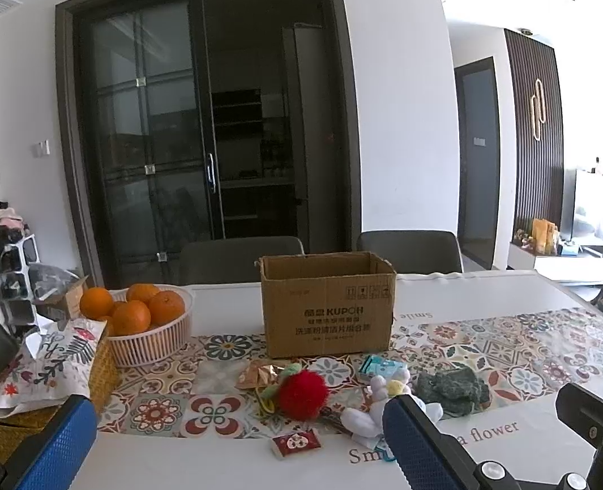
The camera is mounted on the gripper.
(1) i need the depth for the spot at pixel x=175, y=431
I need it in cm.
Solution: Approx. 41.5 centimetres
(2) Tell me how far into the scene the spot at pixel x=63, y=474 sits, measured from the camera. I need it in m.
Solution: Approx. 0.064 metres
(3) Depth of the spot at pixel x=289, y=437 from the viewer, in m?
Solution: Approx. 0.398 metres
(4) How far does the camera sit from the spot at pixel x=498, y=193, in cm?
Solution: Approx. 296.9 centimetres
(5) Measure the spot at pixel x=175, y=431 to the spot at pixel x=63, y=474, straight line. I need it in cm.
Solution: Approx. 41.7 centimetres
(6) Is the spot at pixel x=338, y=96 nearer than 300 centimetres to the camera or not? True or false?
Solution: True
